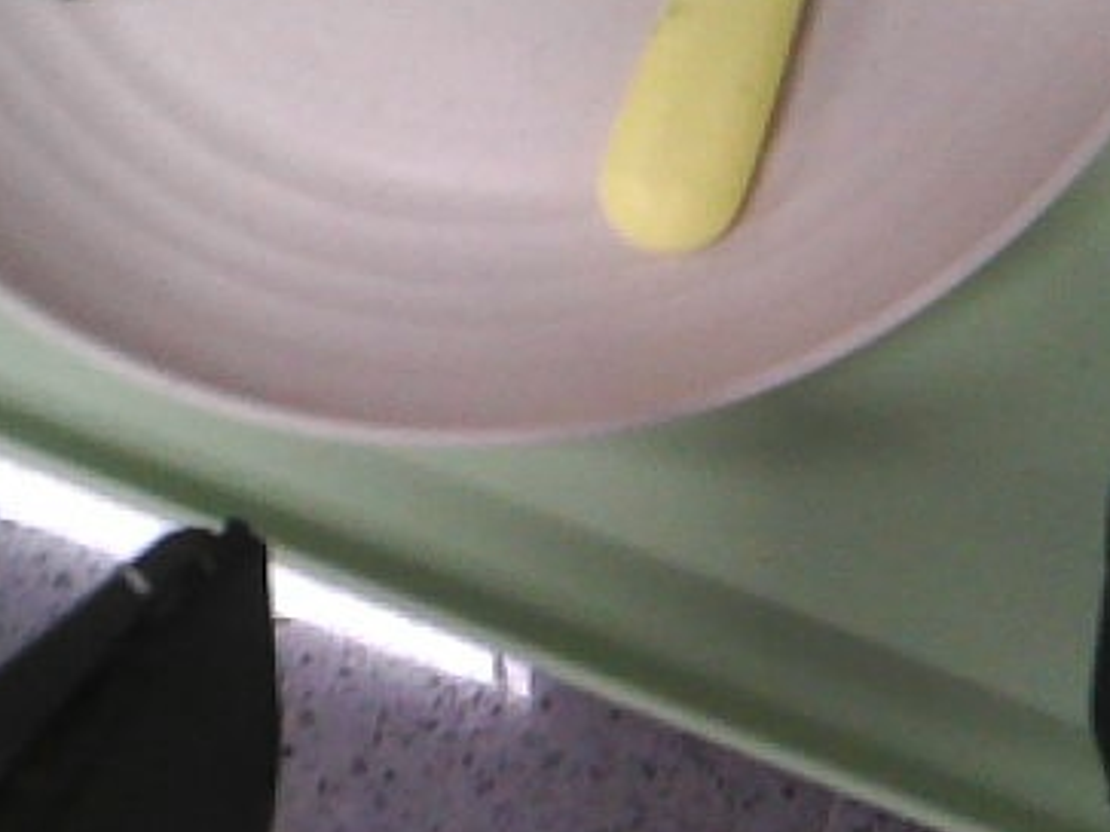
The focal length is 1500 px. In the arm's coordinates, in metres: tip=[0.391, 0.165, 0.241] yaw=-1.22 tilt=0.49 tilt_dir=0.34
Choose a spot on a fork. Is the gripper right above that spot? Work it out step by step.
Fork: pixel (689, 142)
Where the gripper would land: (677, 520)
Offset right in the image ≈ 0.003 m
Offset up in the image ≈ 0.057 m
Image right, in the arm's axes = (cos(yaw), sin(yaw)) = (cos(-1.22), sin(-1.22)) = (0.344, -0.939)
Image up, in the arm's axes = (-sin(yaw), cos(yaw)) = (0.939, 0.344)
Move = offset right × image right + offset up × image up = 0.003 × (0.344, -0.939) + 0.057 × (0.939, 0.344) = (0.055, 0.017) m
Goal = tip + move = (0.391, 0.165) + (0.055, 0.017) = (0.446, 0.182) m
Distance to move = √(0.055² + 0.017²) = 0.058 m
Lined up (within 0.02 m)? 0.058 ≥ 0.02, so no
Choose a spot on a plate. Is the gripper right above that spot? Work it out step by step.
Plate: pixel (285, 166)
Where the gripper would land: (677, 520)
Offset right in the image ≈ -0.059 m
Offset up in the image ≈ 0.056 m
Image right, in the arm's axes = (cos(yaw), sin(yaw)) = (cos(-1.22), sin(-1.22)) = (0.344, -0.939)
Image up, in the arm's axes = (-sin(yaw), cos(yaw)) = (0.939, 0.344)
Move = offset right × image right + offset up × image up = -0.059 × (0.344, -0.939) + 0.056 × (0.939, 0.344) = (0.032, 0.075) m
Goal = tip + move = (0.391, 0.165) + (0.032, 0.075) = (0.423, 0.240) m
Distance to move = √(0.032² + 0.075²) = 0.082 m
Lined up (within 0.02 m)? 0.082 ≥ 0.02, so no
